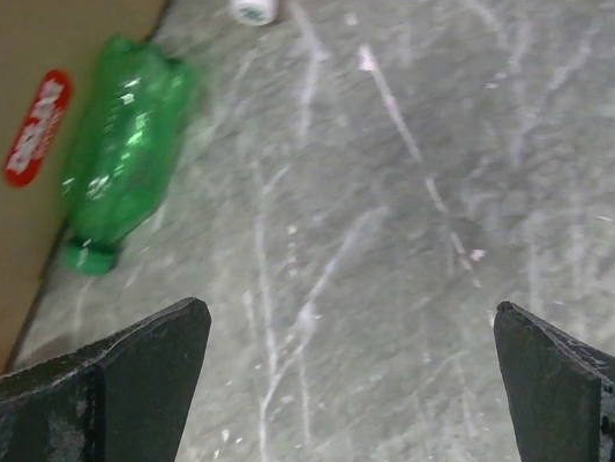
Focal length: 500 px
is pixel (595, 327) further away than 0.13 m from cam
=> Yes.
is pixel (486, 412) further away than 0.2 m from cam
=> Yes.
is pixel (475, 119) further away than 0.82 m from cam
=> No.
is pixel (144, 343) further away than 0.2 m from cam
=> No.
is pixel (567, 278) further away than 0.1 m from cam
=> Yes.
